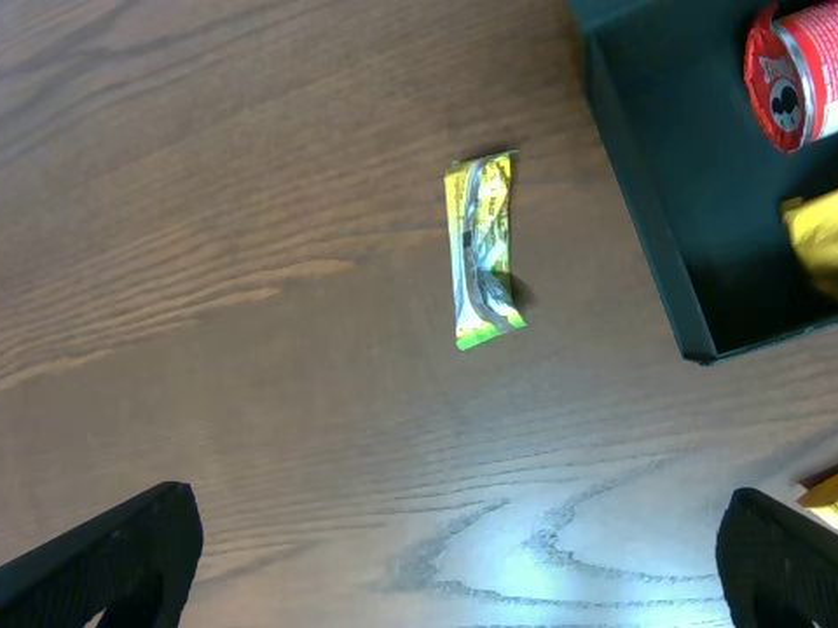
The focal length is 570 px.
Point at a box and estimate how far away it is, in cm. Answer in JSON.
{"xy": [707, 180], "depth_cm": 34.5}
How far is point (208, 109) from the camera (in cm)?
44.0
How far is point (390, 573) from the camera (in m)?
0.386
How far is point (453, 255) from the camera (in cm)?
37.3
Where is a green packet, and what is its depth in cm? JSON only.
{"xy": [479, 180], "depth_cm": 35.1}
